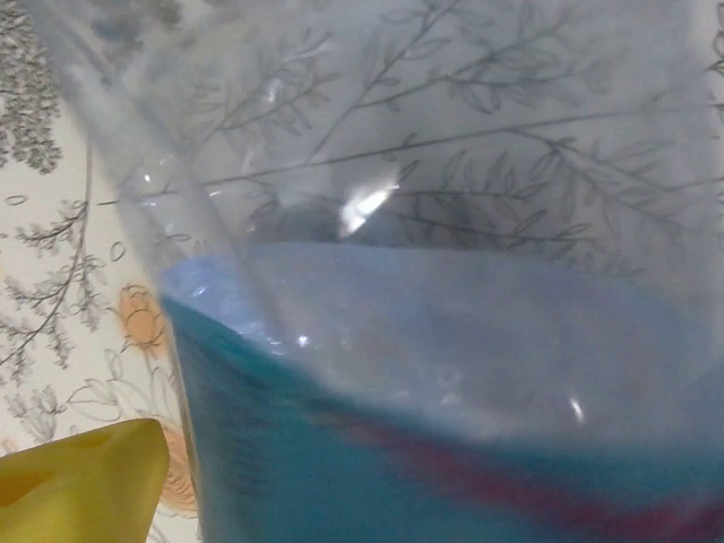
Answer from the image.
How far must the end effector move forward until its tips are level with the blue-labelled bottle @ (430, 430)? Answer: I'd say 0.9 centimeters.
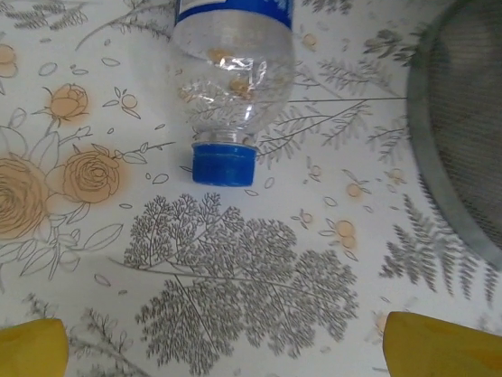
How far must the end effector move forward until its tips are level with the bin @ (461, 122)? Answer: I'd say 12.1 centimeters.
